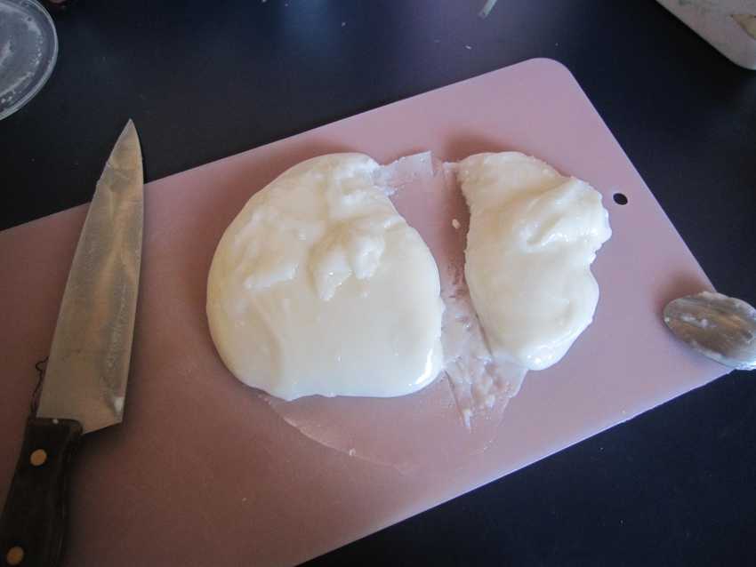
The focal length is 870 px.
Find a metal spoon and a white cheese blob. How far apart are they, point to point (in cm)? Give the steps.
Metal spoon: pixel (716, 327), depth ≈ 47.6 cm
White cheese blob: pixel (326, 287), depth ≈ 46.8 cm
Offset across the image ≈ 21.5 cm
Depth offset = 47.6 − 46.8 = 0.8 cm
Total distance = √(offset across the image² + depth offset²) = √(21.5² + 0.8²) = 21.5 cm
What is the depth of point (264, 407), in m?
0.474
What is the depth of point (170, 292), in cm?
49.9
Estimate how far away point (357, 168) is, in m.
0.510
